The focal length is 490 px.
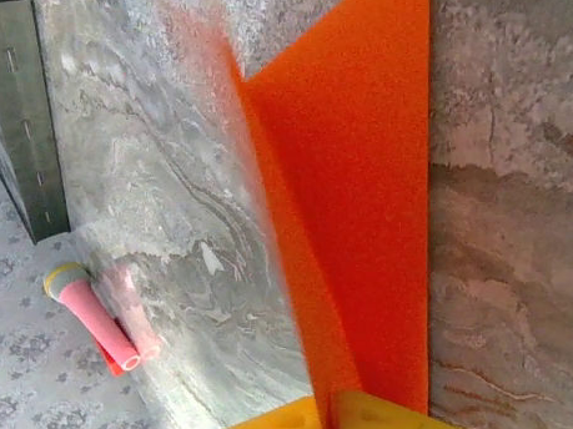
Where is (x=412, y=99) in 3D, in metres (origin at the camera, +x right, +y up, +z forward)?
(0.027, 0.024, 0.102)

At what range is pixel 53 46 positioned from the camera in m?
0.348

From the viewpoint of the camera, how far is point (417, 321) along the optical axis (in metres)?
0.123

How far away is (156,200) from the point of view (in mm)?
285

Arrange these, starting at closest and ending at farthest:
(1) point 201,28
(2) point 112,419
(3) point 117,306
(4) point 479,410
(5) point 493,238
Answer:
(5) point 493,238
(4) point 479,410
(1) point 201,28
(3) point 117,306
(2) point 112,419

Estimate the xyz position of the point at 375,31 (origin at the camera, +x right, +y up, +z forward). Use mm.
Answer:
(19, 38, 102)

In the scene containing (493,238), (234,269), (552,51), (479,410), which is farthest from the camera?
(234,269)

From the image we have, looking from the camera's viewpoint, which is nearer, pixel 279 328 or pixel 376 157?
pixel 376 157

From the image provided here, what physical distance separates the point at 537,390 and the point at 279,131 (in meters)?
0.089

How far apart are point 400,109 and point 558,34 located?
36 mm

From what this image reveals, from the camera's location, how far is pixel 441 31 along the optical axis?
0.093 metres

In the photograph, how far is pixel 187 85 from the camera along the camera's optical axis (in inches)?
7.64

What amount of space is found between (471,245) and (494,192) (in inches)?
0.58

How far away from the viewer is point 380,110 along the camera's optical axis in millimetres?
108

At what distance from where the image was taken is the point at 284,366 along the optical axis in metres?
0.222

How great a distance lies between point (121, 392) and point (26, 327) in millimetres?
155

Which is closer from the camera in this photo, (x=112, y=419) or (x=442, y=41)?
(x=442, y=41)

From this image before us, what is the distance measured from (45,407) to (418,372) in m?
0.666

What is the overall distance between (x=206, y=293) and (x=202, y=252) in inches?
1.26

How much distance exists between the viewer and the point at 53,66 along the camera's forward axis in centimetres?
37.1

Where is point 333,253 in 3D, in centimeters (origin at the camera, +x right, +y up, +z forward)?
(1.3, -1.1, 13.4)

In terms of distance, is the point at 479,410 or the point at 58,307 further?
the point at 58,307

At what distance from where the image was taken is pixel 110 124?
30.3 centimetres
